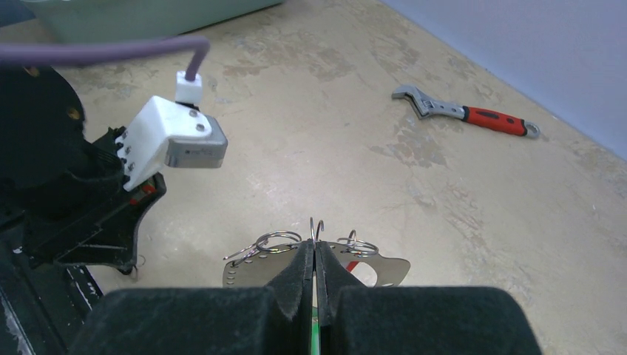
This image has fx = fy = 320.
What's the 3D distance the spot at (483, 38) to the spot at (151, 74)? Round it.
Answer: 61 centimetres.
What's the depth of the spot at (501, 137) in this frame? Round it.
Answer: 53 centimetres.
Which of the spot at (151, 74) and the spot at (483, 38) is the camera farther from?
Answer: The spot at (483, 38).
